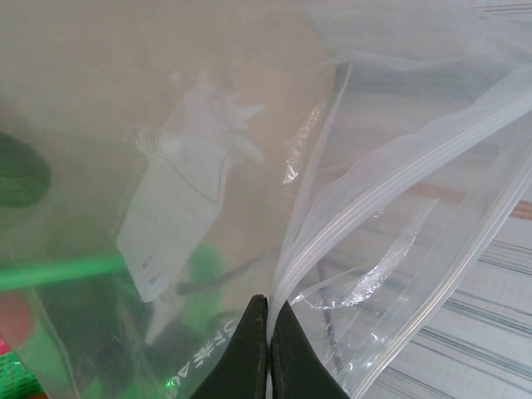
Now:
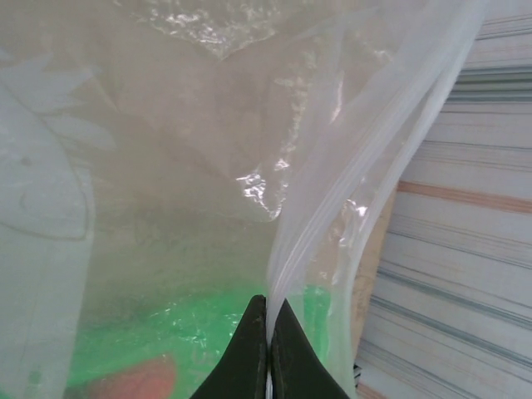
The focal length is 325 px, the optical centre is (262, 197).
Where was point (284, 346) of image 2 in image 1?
on the gripper
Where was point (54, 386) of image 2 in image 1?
out of view
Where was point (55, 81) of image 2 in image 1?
out of view
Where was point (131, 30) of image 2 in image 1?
out of view
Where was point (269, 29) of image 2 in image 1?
out of view
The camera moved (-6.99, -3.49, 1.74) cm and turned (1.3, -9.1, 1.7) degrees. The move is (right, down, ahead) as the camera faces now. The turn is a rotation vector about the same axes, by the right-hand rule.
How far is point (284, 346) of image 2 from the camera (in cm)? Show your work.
In image 1: it moves with the camera, so can't triangulate
Estimated depth ≈ 7.1 cm
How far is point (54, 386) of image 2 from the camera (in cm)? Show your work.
In image 1: out of view, so can't triangulate
Estimated depth ≈ 26.0 cm
